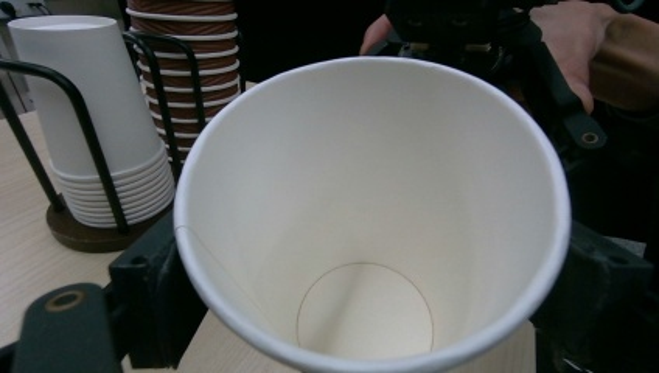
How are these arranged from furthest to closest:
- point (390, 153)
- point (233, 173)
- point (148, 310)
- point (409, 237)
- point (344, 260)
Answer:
1. point (344, 260)
2. point (409, 237)
3. point (390, 153)
4. point (233, 173)
5. point (148, 310)

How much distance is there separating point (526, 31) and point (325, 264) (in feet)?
0.45

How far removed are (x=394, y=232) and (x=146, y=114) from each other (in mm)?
202

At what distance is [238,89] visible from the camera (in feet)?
1.07

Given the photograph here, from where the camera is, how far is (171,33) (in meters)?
0.26

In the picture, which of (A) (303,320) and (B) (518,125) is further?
(A) (303,320)

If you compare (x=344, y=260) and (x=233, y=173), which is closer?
(x=233, y=173)

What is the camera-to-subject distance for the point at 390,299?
0.456ft

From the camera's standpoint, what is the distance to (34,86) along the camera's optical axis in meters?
0.20

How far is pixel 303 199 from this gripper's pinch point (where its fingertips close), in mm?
19

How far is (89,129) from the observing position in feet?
0.65

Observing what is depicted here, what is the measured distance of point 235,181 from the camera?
9.0 centimetres

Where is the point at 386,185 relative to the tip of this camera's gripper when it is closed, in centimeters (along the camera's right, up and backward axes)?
(1.0, 0.8, -0.6)

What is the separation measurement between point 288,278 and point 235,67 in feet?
0.78

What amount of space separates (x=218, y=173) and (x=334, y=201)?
52 millimetres

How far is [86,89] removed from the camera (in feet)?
0.65

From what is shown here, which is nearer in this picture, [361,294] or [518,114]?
[518,114]

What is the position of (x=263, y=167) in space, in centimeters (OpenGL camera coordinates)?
(-1.9, 0.6, -9.7)

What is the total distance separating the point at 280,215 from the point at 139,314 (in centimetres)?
5.2

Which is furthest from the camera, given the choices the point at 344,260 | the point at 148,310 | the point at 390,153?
the point at 344,260

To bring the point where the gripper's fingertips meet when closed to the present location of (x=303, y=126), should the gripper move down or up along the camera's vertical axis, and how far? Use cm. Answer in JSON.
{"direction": "up", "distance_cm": 2.5}

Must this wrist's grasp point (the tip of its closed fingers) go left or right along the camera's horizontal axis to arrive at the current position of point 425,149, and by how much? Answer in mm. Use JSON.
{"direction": "right", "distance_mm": 19}

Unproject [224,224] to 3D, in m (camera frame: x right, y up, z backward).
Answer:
(-0.027, -0.010, -0.086)

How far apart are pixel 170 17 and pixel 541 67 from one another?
9.82 inches

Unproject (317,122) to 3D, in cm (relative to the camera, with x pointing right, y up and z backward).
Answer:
(-0.4, 1.9, -10.1)

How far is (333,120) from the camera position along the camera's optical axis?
0.333ft

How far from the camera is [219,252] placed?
82 millimetres
